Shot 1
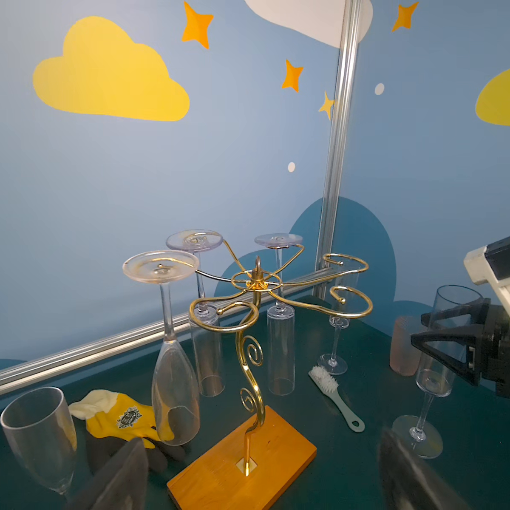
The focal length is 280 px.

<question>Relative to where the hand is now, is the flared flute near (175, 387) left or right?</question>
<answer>left</answer>
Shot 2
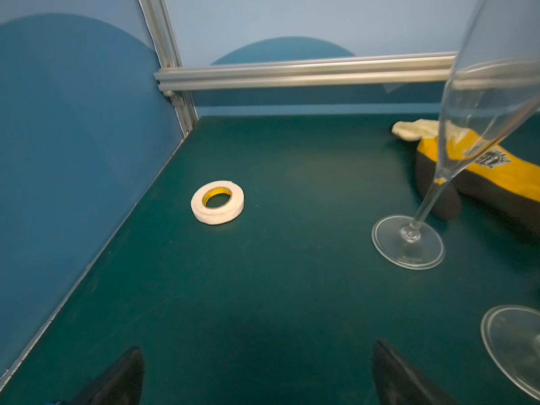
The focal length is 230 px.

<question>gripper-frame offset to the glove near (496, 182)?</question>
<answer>right: 27.0 cm, up: 1.6 cm and forward: 18.0 cm</answer>
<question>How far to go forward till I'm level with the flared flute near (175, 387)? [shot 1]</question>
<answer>18.3 cm</answer>
